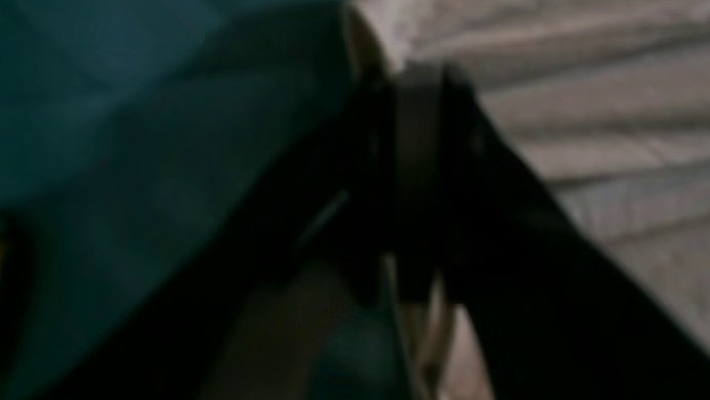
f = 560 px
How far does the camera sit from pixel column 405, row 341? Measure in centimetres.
About 16.4 centimetres.
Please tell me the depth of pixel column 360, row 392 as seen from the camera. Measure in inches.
About 6.8 inches.
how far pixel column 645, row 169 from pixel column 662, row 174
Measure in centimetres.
About 0.5 centimetres.
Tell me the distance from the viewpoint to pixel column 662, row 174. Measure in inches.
About 5.5 inches.
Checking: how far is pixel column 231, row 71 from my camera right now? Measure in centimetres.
About 13.9 centimetres.
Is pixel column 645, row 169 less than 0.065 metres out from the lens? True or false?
False.
